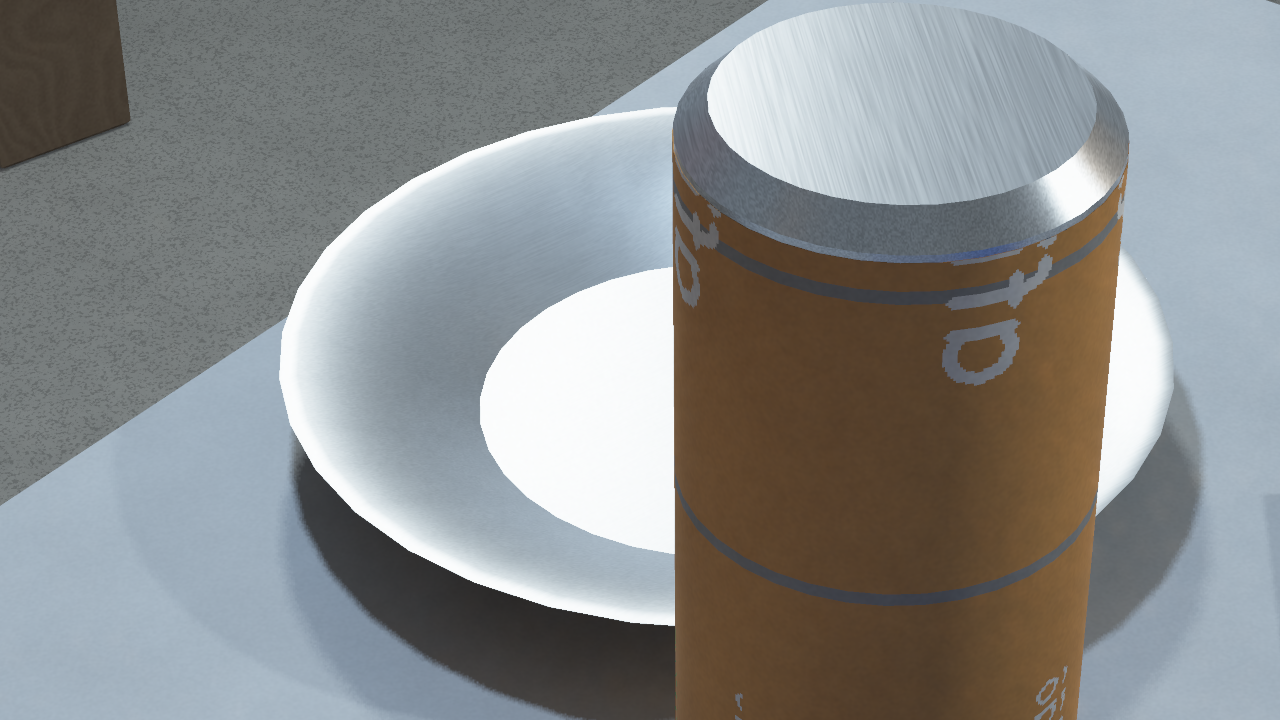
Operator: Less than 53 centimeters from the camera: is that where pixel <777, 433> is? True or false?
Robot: true
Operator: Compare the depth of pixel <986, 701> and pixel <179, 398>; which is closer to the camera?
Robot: pixel <986, 701>
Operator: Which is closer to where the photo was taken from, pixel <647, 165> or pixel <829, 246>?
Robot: pixel <829, 246>
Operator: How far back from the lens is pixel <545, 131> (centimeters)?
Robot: 58.7 centimeters
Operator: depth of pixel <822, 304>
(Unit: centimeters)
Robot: 35.8 centimeters
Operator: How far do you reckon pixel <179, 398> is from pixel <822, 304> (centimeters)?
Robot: 21.7 centimeters
